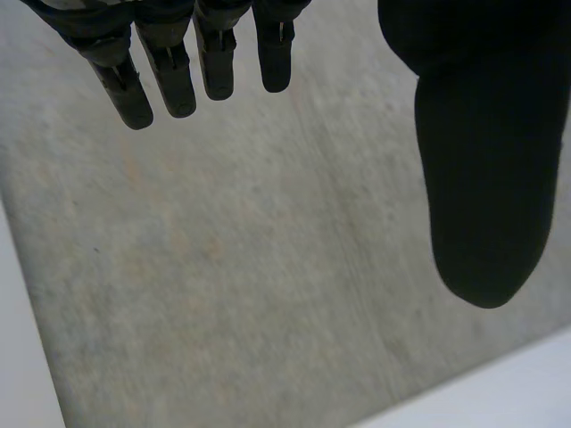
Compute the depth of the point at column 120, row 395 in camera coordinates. 60.4 centimeters
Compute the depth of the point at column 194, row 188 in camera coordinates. 65.3 centimeters
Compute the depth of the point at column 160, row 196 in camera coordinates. 64.2 centimeters
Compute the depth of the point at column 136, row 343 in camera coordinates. 61.6 centimeters
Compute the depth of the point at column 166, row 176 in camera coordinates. 64.6 centimeters
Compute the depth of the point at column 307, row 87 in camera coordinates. 70.6 centimeters
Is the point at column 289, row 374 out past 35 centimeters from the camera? yes
